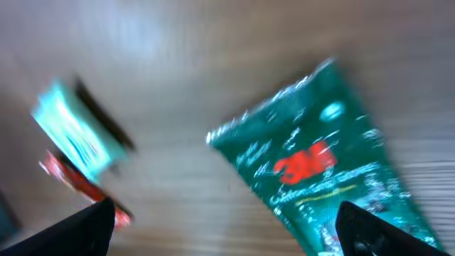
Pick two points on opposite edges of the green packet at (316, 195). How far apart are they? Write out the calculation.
Actual size ≈ 13.6 cm
Opposite edges: (279, 219), (385, 153)
Size in pixels = √((385 - 279)² + (219 - 153)²) = 125 px
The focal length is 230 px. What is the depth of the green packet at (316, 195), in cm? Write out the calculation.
Distance from the camera = focal length × actual size / size in pixels = 230 × 13.6 / 125 = 25.0 cm
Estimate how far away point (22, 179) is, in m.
0.410
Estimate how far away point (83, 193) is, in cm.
35.5
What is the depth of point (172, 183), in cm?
31.6
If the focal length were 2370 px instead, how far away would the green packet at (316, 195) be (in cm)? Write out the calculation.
Distance from the camera = focal length × actual size / size in pixels = 2370 × 13.6 / 125 = 257.9 cm
